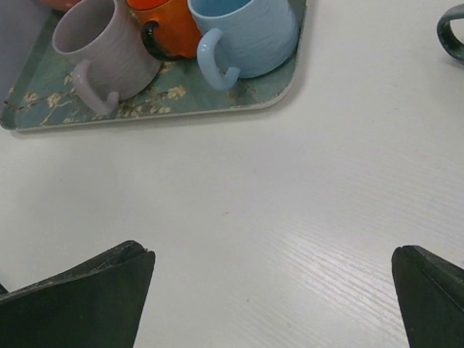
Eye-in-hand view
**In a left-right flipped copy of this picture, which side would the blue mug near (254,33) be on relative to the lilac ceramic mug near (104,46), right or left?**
Left.

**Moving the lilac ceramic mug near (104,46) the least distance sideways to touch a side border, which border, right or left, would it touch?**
Left.

